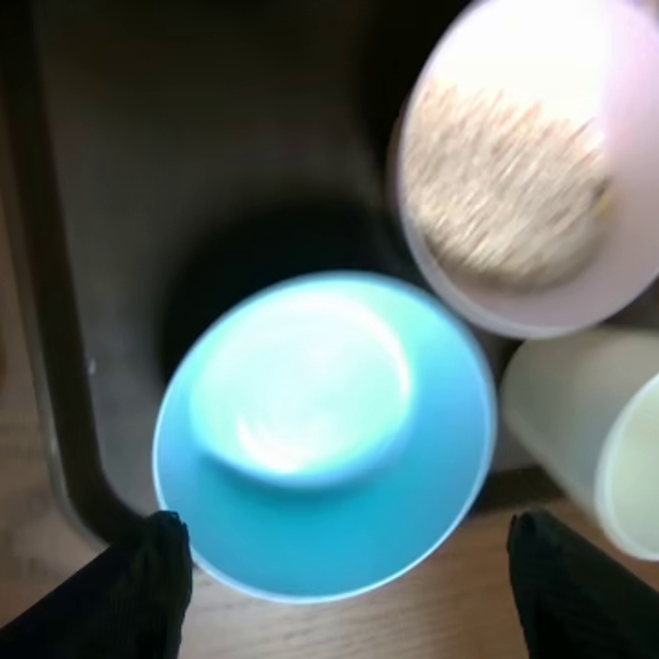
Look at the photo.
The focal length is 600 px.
In gripper-forward terms, how far away is the light blue bowl at 313,524 from the tips (mm)? Leave out the unit. -> 113
Which way should I jog the tool to line it up with the light blue bowl at 313,524, left or right? -> left
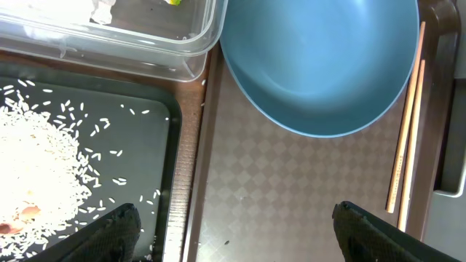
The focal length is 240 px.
In gripper-forward terms, how far away is the light blue bowl at 319,54 from the tips (mm)? Leave out the unit. -> 202
Which way should I jog the tool to line it up with the light blue bowl at 319,54, left or right? -> right
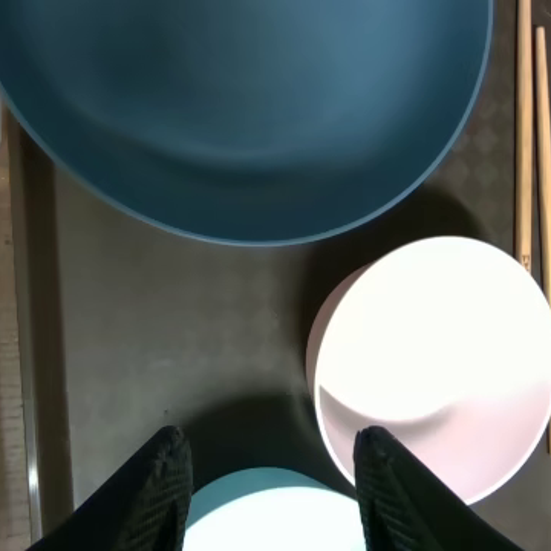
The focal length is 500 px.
In gripper-forward terms, how far away is the big round blue plate at 253,117 from the tips (mm)? Leave out the unit. -> 172
